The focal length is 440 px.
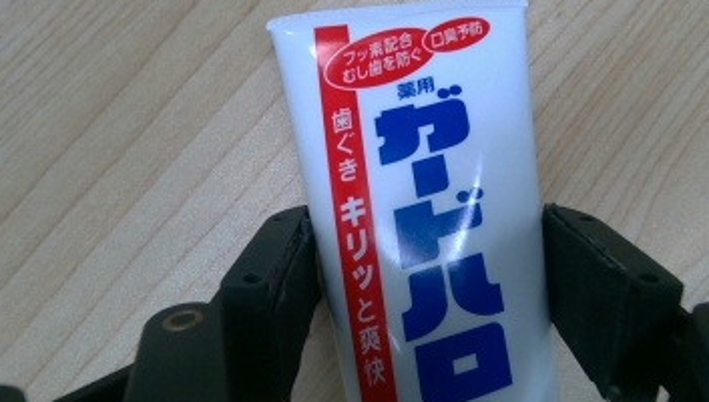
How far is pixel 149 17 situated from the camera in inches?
4.44

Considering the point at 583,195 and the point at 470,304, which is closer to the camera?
the point at 470,304

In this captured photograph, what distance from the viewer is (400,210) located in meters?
0.078

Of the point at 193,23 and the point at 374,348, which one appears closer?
the point at 374,348

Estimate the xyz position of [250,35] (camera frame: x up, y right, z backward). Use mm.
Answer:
(41, -26, -112)

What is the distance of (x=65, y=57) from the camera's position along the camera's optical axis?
0.114 m

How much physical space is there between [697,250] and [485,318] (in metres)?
0.072

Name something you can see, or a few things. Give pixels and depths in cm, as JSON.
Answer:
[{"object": "white toothpaste tube", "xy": [438, 244], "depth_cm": 7.7}]

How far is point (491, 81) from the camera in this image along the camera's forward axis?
8.7cm

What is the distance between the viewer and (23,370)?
4.45 inches

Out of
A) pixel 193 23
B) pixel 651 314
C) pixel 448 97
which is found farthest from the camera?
pixel 193 23

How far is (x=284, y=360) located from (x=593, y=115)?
0.094 metres

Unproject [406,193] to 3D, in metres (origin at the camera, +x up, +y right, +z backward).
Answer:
(0.001, 0.010, -0.080)

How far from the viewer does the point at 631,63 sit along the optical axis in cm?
10.8

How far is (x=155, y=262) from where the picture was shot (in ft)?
0.367

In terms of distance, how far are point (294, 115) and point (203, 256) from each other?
0.142ft

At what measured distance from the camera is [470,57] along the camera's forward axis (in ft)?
0.306

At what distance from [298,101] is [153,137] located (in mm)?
42
